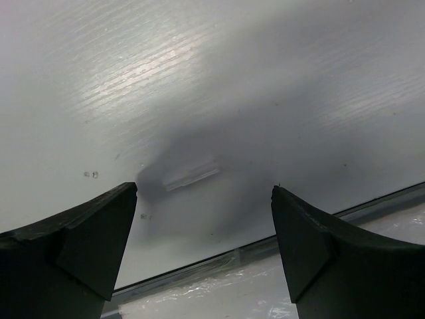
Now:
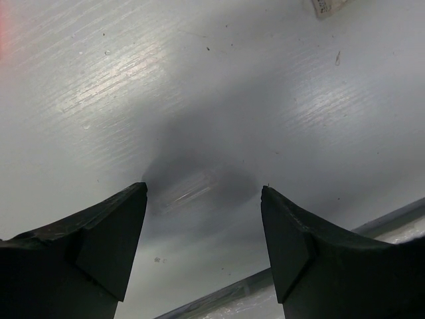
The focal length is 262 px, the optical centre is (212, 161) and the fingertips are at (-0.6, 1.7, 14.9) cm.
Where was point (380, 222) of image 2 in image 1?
[393, 202]
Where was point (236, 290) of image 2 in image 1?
[227, 262]
